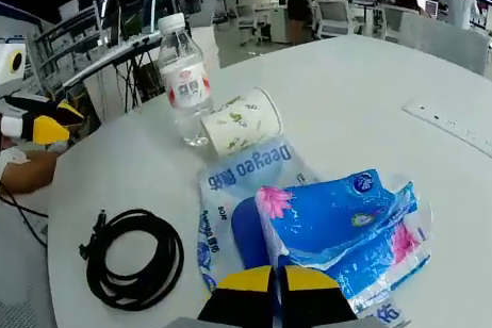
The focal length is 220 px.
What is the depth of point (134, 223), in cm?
19.8
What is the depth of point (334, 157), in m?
0.256
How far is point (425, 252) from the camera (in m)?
0.140
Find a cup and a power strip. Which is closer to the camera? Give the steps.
Cup: pixel (247, 120), depth: about 24.4 cm
Power strip: pixel (423, 112), depth: about 31.8 cm
Compare the depths: 24.4 < 31.8
Closer: cup
